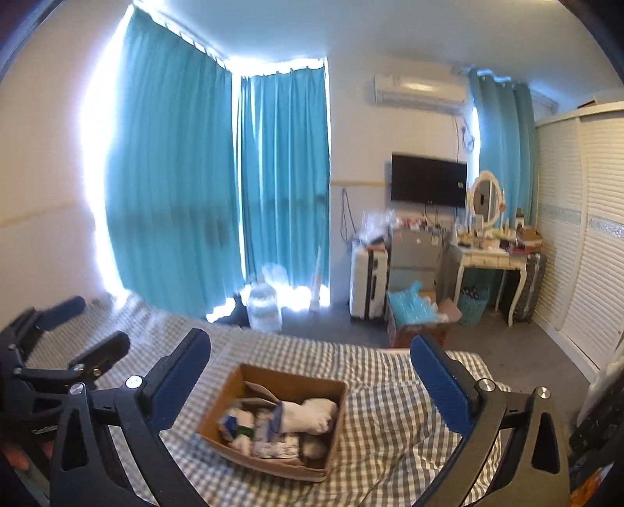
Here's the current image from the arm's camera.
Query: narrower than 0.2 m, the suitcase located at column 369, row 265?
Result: no
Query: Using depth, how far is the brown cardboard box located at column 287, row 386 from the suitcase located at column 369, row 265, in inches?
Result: approximately 58.2 in
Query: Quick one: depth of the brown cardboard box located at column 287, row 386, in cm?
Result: approximately 43.7 cm
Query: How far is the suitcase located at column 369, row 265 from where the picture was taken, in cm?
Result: approximately 181.2 cm
